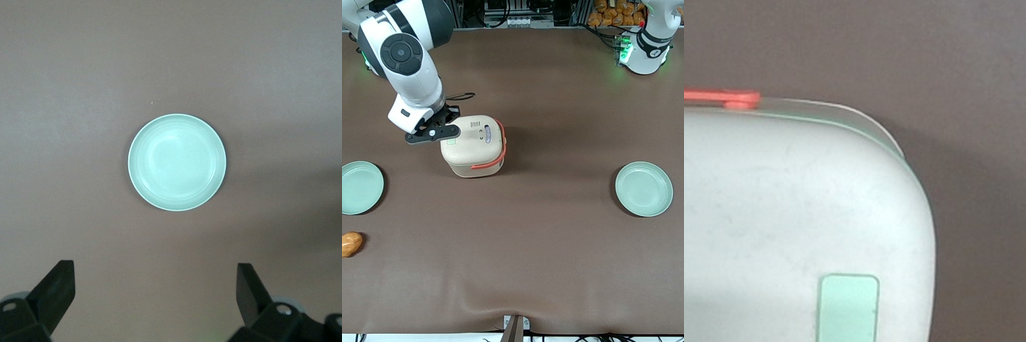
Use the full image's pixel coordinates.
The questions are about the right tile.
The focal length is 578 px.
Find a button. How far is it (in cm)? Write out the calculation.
Position in the image: (847, 320)
Edges: (818, 319), (877, 323)
Size in the image = √((877 − 818)² + (323 − 319)²) = 59 px
Real size ≈ 2.6 cm
Depth = focal length × real size ÷ size in the image = 578 × 2.6 ÷ 59 = 25.5 cm
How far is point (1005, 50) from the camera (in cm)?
39.7
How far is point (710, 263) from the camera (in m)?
0.24
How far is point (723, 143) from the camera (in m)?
0.23
